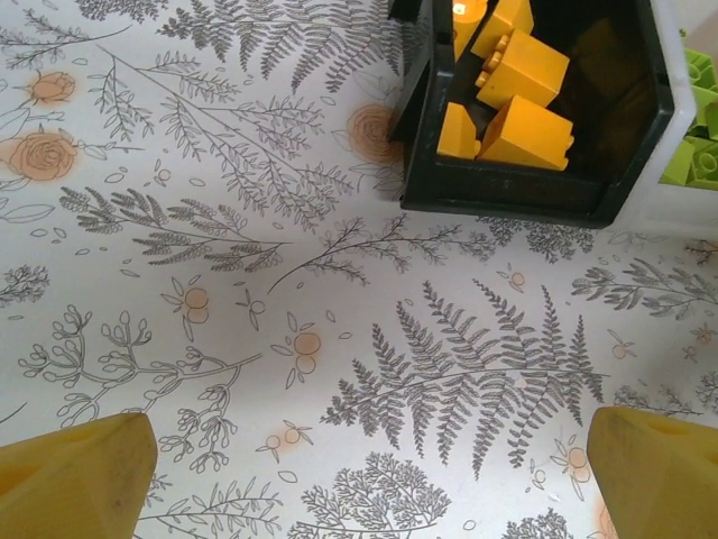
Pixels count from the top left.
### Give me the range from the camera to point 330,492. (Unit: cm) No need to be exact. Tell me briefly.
The z-distance from the camera to point 330,492 is 20 cm.

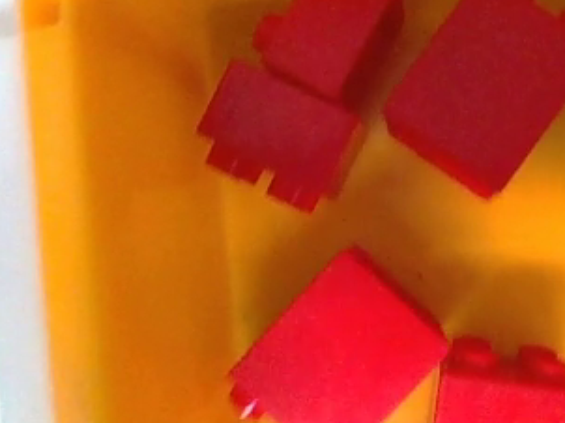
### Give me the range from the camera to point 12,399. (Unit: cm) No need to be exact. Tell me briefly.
The z-distance from the camera to point 12,399 is 12 cm.

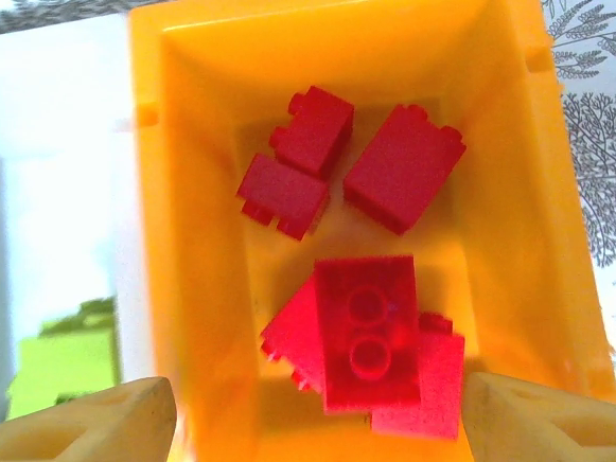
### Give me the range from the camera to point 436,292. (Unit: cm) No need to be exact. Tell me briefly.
The z-distance from the camera to point 436,292 is 18 cm.

